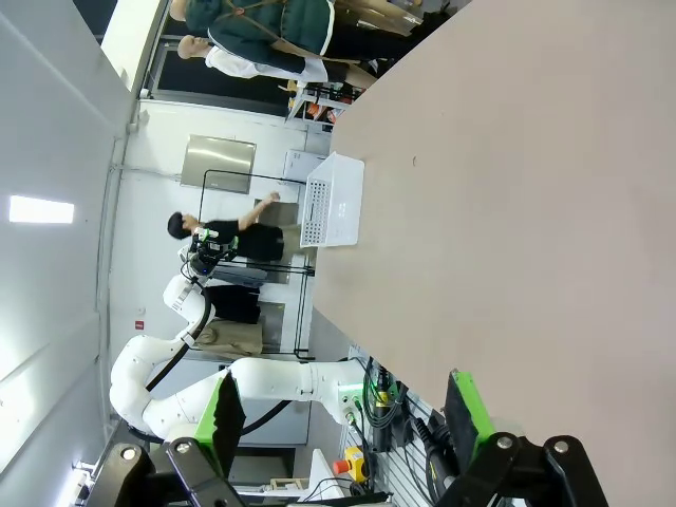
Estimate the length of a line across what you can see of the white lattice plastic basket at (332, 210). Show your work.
Real size ≈ 19.9 cm
Edge pixels: (328, 245), (337, 154)
Size in pixels = √((337 - 328)² + (245 - 154)²) = 91 px
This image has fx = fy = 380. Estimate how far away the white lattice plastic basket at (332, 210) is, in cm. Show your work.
Distance = focal length · real size / size in pixels = 380 · 19.9 / 91 = 83.1 cm
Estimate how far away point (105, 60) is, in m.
2.603
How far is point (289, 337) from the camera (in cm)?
419.4
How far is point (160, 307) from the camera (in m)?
3.800
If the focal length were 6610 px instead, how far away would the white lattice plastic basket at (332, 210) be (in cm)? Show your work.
Distance = focal length · real size / size in pixels = 6610 · 19.9 / 91 = 1445.5 cm
